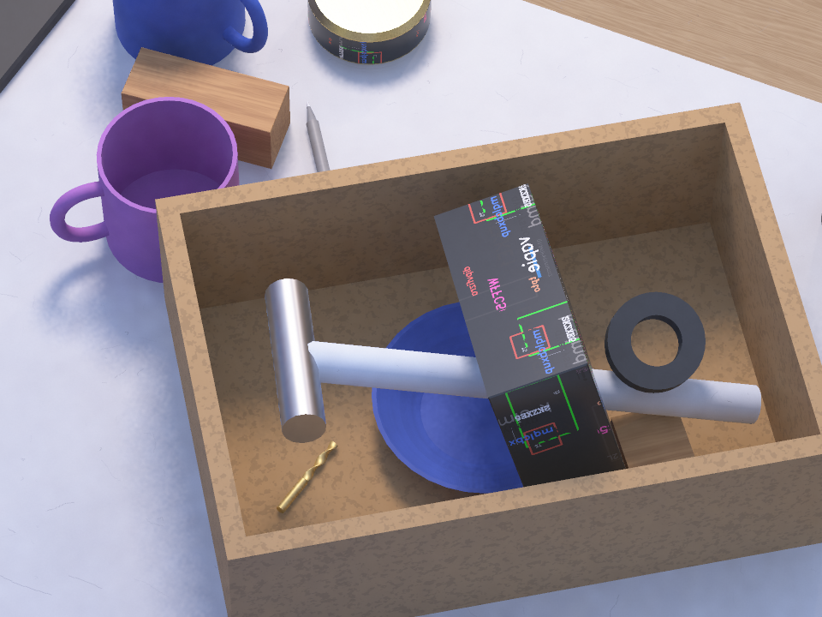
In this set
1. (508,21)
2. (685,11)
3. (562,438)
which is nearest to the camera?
(562,438)

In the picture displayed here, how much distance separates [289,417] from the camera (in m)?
2.07

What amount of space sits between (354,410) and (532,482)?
165mm

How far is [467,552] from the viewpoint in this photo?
82.98 inches

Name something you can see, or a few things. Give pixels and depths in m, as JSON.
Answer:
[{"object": "mug", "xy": [148, 170], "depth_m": 2.331}]

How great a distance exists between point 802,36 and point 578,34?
0.95 m

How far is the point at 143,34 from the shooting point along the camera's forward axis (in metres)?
2.35

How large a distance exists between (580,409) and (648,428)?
110mm

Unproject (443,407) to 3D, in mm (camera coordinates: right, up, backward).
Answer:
(21, -64, -2238)

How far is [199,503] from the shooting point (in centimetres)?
220.8

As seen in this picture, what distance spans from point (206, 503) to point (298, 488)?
0.196 feet

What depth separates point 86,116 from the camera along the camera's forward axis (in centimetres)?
236.3

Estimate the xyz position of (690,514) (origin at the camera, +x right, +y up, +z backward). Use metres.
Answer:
(0.171, -0.126, -2.126)

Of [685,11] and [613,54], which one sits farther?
[685,11]

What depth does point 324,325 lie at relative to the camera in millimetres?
2275

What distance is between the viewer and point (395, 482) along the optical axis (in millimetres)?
2214

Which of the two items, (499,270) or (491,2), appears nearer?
(499,270)

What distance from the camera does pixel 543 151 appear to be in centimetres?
220.7
